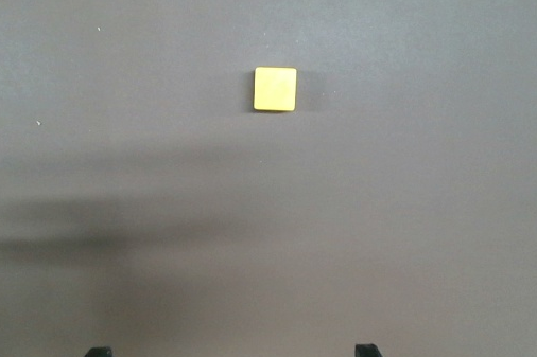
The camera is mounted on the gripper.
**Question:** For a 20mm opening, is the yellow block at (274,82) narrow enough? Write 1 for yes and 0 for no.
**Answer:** 0

